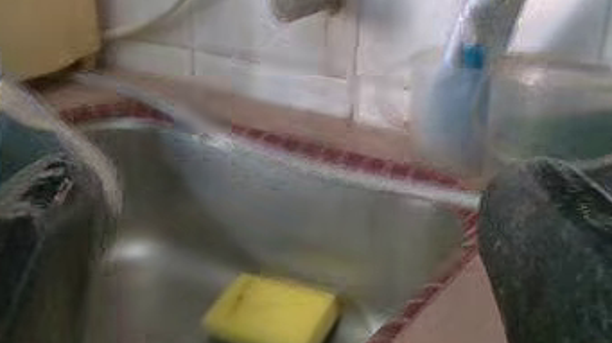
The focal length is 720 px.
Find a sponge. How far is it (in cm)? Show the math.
Location: (271, 320)
Edges: (219, 294), (328, 339)
Apparent size = sqrt((328 - 219)^2 + (339 - 294)^2) = 118 px
True size: about 10.2 cm
Depth = focal length * true size / apparent size = 720 * 10.2 / 118 = 62.2 cm
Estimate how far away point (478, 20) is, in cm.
46.7
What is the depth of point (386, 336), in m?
0.357
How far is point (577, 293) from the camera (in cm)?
7.3
